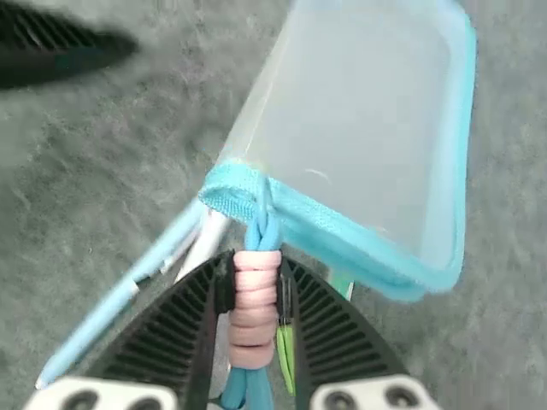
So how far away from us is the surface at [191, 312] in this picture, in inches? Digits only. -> 4.0
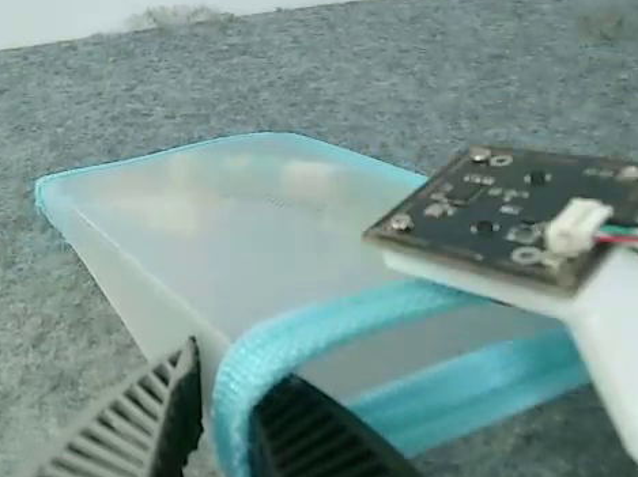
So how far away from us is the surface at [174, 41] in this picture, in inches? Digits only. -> 15.8
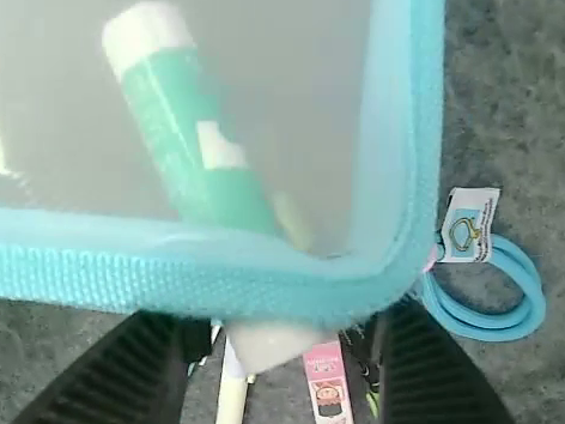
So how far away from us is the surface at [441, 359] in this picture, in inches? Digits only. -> 4.0
